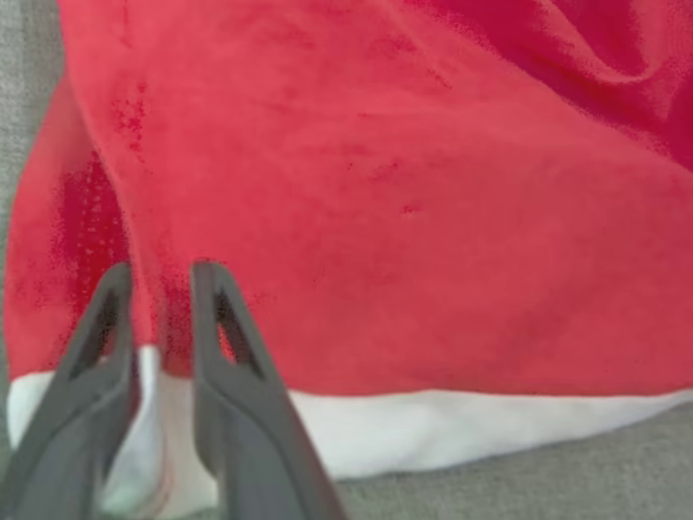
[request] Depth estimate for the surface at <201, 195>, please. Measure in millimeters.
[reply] Maybe 121 millimeters.
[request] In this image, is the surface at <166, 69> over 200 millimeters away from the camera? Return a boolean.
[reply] false
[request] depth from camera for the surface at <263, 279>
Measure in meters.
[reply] I'd say 0.121 meters.
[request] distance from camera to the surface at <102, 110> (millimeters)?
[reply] I'd say 108 millimeters.
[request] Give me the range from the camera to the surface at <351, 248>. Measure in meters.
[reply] Estimated at 0.134 meters.
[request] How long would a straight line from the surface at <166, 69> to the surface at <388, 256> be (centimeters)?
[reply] Roughly 5.8 centimeters.
